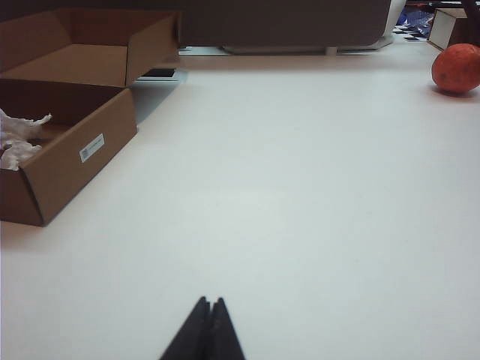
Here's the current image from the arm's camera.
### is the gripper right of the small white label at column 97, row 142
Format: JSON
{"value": true}

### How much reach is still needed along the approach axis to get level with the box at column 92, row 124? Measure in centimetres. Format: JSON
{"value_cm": 26.3}

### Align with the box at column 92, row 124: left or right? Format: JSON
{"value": "left"}

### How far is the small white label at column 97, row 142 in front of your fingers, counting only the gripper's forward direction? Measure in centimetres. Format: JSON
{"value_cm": 26.6}

